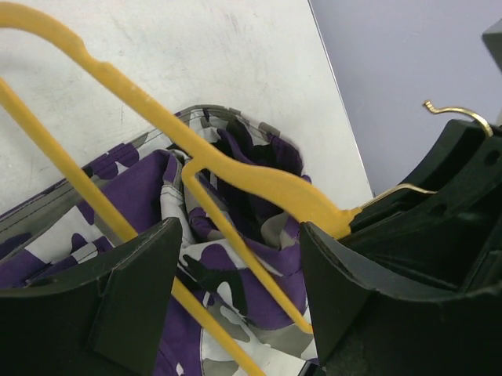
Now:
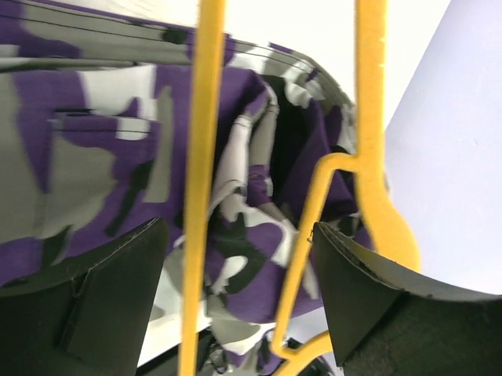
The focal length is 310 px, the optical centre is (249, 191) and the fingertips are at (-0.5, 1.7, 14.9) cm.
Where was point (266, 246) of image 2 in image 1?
[224, 263]
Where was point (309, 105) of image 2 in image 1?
[220, 135]
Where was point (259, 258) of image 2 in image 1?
[232, 275]
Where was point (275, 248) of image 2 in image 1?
[229, 259]
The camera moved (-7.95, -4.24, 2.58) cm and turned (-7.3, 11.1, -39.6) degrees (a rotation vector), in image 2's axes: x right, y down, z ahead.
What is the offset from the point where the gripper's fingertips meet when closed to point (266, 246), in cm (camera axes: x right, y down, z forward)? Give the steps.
Same point in image 1: (224, 263)
Lens distortion: small
With the camera's turn undone = (224, 263) rotated by (7.3, -11.1, 39.6) degrees = (139, 174)
Shift in x = 139 − 266 = -127 px
Pixels from centre = 139 − 249 = -110 px
Depth = (focal length × move right − pixels from centre × move ahead) / shift = (310 × (-7.95) − (-110) × 2.58) / (-127) = (-2464.5 − (-283.8)) / (-127) = -2180.7 / (-127) = 17.2 cm
Right of the camera = (x − centre x) × depth / focal length = (266 − 249) × 17.2 / 310 = 0.9 cm
Down from the camera = (y − centre y) × depth / focal length = (246 − 191) × 17.2 / 310 = 3.1 cm
Offset = (right, down, depth) − fingertips = (0.9, 3.1, 17.2) − (-0.5, 1.7, 14.9) = (1.4, 1.4, 2.3) cm
Between the fingers? no
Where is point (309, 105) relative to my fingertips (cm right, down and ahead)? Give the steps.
Same point in image 1: (220, 135)
Lens distortion: small
With the camera's turn undone = (220, 135) rotated by (7.3, -11.1, 39.6) degrees = (220, 67)
Shift in x = 220 − 309 = -89 px
Pixels from centre = 220 − 249 = -29 px
Depth = (focal length × move right − pixels from centre × move ahead) / shift = (310 × (-7.95) − (-29) × 2.58) / (-89) = (-2464.5 − (-74.82)) / (-89) = -2389.68 / (-89) = 26.9 cm
Right of the camera = (x − centre x) × depth / focal length = (309 − 249) × 26.9 / 310 = 5.2 cm
Down from the camera = (y − centre y) × depth / focal length = (105 − 191) × 26.9 / 310 = -7.5 cm
Offset = (right, down, depth) − fingertips = (5.2, -7.5, 26.9) − (-0.5, 1.7, 14.9) = (5.7, -9.2, 12.0) cm
Between the fingers? no
